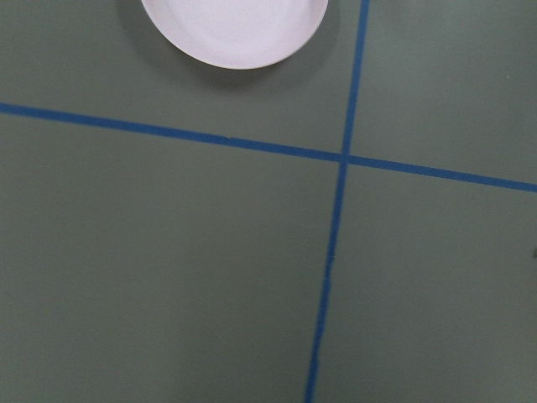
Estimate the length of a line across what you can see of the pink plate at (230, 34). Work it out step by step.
Real size ~ 14.7 cm
Edge pixels: (163, 34), (313, 34)
Size in pixels = 313 - 163 = 150 px
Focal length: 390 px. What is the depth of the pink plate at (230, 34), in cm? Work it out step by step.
Depth = focal length * real size / size in pixels = 390 * 14.7 / 150 = 38.2 cm
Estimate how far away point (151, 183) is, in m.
0.390
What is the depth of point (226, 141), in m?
0.403
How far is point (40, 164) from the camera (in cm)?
36.9
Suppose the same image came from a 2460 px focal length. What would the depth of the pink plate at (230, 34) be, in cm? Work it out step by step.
Depth = focal length * real size / size in pixels = 2460 * 14.7 / 150 = 241.1 cm
